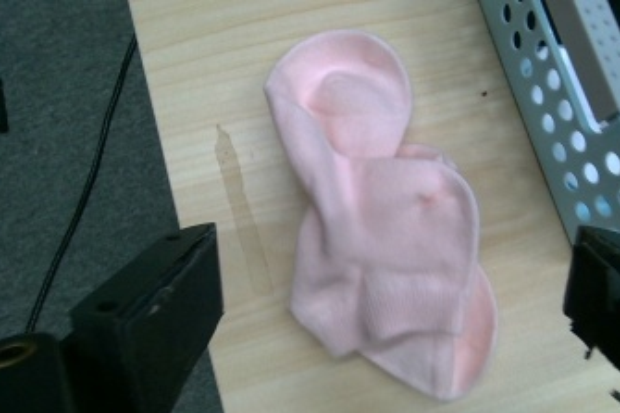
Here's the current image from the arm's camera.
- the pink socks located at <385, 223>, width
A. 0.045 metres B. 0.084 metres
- B.
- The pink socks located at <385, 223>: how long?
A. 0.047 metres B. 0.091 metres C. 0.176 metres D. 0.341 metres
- C.
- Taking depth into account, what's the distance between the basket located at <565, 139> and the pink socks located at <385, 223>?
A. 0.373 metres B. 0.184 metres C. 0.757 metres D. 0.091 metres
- D.
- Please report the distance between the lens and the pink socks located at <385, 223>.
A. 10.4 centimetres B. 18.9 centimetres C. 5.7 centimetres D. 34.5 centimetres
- B.
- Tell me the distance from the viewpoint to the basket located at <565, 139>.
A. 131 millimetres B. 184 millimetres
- B.
